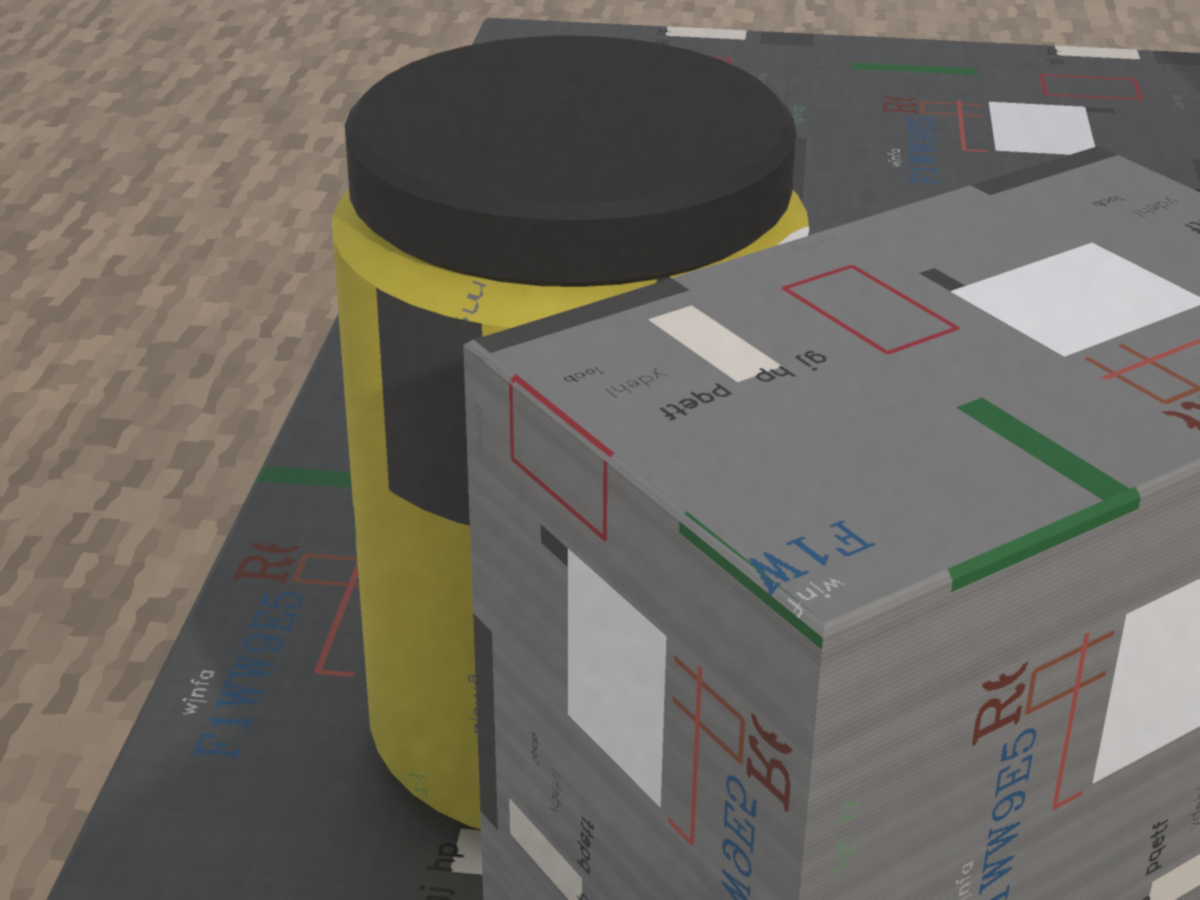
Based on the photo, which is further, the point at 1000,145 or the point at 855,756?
the point at 1000,145

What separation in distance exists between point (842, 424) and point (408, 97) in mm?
167

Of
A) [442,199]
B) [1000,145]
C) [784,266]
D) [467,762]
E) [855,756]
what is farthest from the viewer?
[1000,145]

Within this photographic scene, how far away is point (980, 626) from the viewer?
0.565 ft

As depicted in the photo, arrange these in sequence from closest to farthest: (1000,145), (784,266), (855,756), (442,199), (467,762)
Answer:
(855,756), (784,266), (442,199), (467,762), (1000,145)

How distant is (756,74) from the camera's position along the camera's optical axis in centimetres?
71.7

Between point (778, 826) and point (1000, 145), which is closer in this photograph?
point (778, 826)

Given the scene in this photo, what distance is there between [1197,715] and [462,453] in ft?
0.483

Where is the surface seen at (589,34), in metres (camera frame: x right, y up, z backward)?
(-0.004, 0.167, -0.752)

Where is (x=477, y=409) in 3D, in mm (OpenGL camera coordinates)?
(-13, 4, -203)

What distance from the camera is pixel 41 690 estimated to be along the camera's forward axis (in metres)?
1.866

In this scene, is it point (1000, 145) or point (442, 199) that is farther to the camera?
point (1000, 145)

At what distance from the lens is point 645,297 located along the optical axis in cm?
20.9

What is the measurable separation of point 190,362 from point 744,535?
7.587 ft

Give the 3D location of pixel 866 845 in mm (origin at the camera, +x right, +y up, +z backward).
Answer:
(25, -38, -178)

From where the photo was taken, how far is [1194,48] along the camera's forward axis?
3.398 meters

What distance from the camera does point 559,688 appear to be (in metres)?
0.207

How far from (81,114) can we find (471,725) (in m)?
2.935

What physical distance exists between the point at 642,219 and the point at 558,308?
20mm

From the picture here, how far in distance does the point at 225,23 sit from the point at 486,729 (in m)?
3.411

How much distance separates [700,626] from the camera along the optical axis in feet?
0.578

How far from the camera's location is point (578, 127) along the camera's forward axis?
0.320 meters

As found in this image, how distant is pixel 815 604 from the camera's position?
16.2cm
